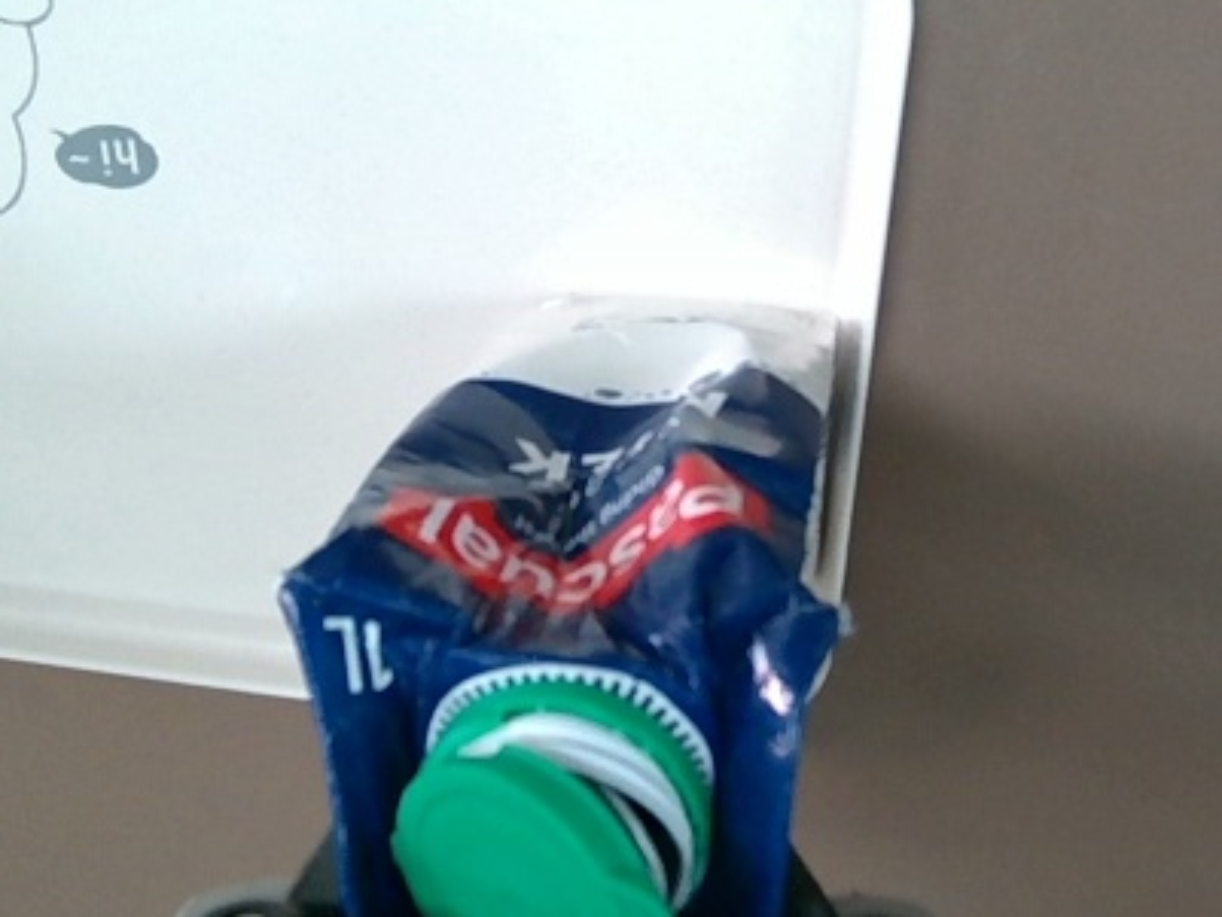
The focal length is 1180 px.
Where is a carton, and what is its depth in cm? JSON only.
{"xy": [583, 559], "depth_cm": 13.0}
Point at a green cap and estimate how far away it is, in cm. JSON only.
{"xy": [553, 881], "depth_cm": 10.4}
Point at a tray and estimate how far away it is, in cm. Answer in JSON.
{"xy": [278, 376], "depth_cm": 32.3}
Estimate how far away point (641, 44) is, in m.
0.293
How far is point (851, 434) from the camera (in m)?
0.303
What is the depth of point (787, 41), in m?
0.288
